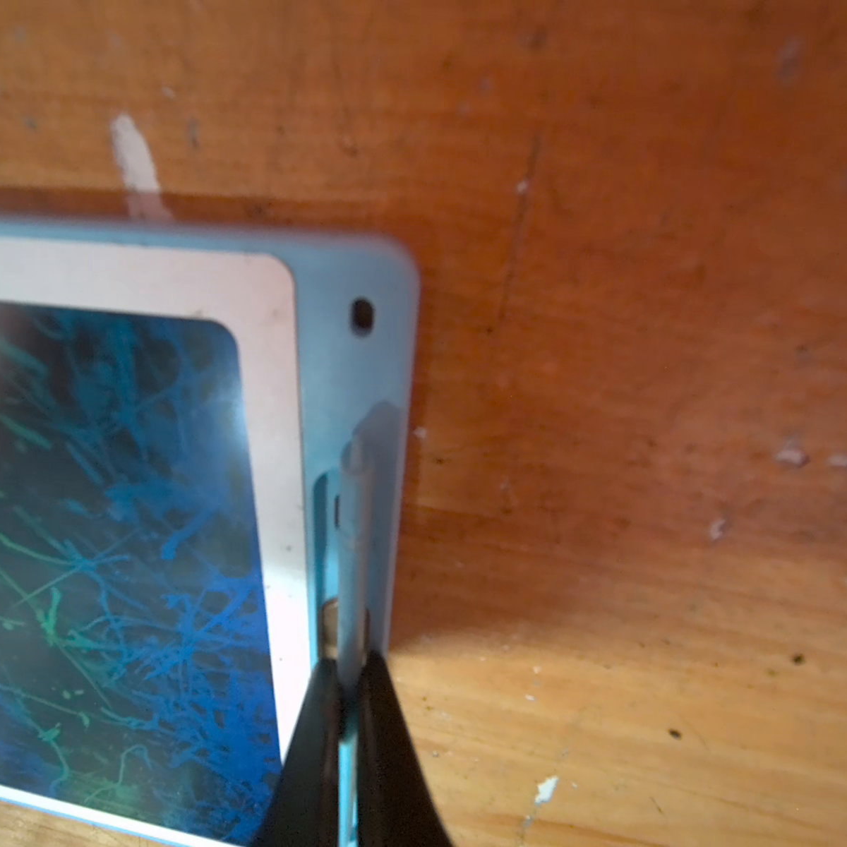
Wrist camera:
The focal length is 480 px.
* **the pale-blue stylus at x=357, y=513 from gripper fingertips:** 4.1 centimetres
